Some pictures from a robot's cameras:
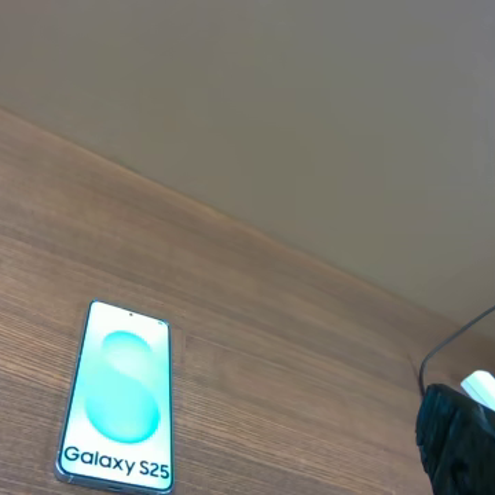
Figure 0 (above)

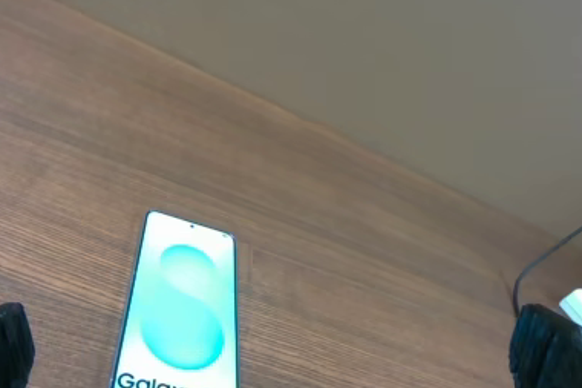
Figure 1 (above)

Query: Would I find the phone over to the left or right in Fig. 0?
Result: Left.
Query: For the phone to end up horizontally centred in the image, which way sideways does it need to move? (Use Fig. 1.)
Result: Right.
